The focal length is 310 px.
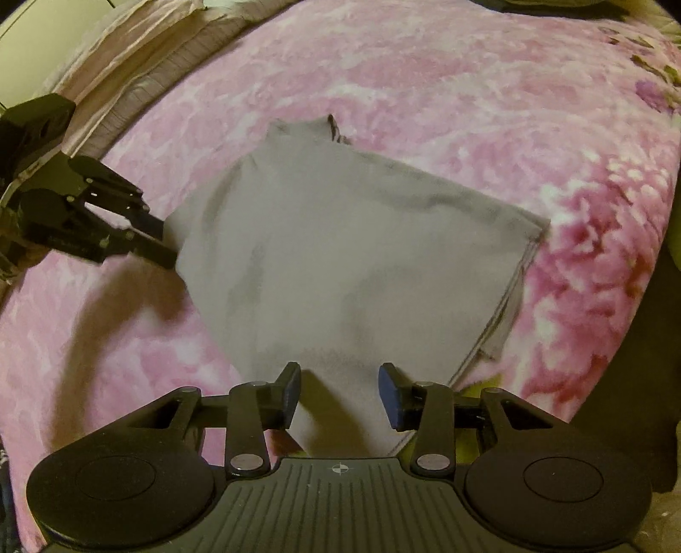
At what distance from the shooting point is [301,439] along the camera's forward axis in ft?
0.51

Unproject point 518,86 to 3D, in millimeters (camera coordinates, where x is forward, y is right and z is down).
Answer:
(241, 197, -217)

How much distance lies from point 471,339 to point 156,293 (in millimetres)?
279

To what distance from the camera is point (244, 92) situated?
39.8 centimetres

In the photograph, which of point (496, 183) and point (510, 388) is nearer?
point (510, 388)

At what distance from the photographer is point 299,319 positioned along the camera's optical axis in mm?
204

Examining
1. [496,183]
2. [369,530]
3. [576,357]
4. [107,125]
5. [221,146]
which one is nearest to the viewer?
[369,530]

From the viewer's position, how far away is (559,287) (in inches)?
6.46

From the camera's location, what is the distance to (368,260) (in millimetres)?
206

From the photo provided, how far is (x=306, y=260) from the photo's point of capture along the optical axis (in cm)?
22.2

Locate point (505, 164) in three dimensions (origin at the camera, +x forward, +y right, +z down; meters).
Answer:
(0.210, 0.138, -0.100)

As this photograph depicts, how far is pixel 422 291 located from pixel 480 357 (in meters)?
0.05

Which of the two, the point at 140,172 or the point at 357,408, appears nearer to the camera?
the point at 357,408

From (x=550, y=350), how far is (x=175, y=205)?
0.38 meters

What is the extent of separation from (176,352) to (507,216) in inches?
10.84

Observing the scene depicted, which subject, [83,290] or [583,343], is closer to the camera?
[583,343]

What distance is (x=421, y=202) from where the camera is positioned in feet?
0.69

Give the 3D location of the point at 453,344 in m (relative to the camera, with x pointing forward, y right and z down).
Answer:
(0.169, 0.069, 0.029)

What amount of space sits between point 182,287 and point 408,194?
0.691 feet

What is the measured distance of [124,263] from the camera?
0.33 metres

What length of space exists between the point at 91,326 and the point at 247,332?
0.26 meters

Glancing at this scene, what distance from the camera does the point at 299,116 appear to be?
319mm

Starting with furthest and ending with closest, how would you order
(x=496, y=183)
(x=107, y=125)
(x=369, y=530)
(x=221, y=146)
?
1. (x=107, y=125)
2. (x=221, y=146)
3. (x=496, y=183)
4. (x=369, y=530)
